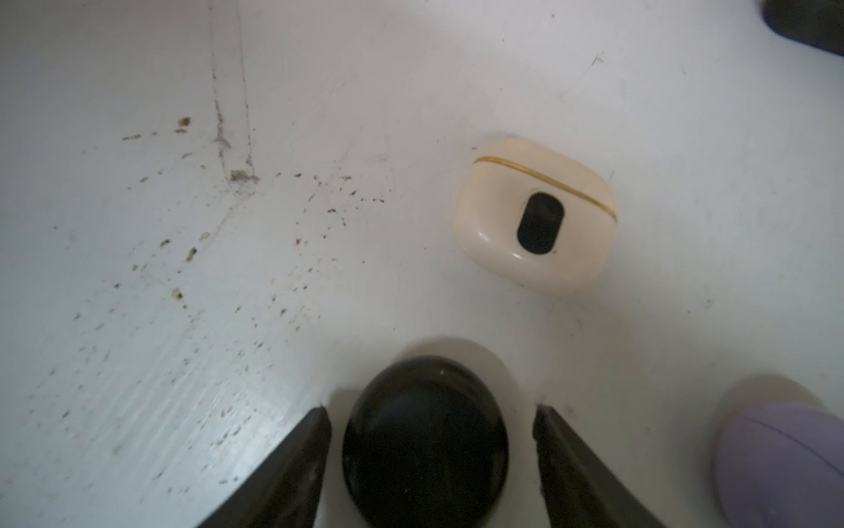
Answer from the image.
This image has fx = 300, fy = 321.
Depth aside, aligning with the cream case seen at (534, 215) needs a move of 3.4 cm to the right and 5.6 cm up.
The forward offset of the cream case from the gripper's fingertips along the tool axis is 2.7 cm.
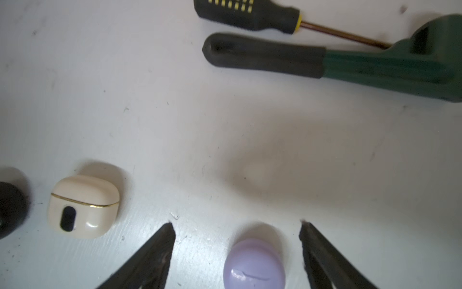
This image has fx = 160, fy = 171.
Depth aside, aligning with the screwdriver needs a move of 1.6 cm to the right and 11.3 cm up.
The forward offset of the cream case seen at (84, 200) from the gripper's fingertips along the tool axis is 3.4 cm.
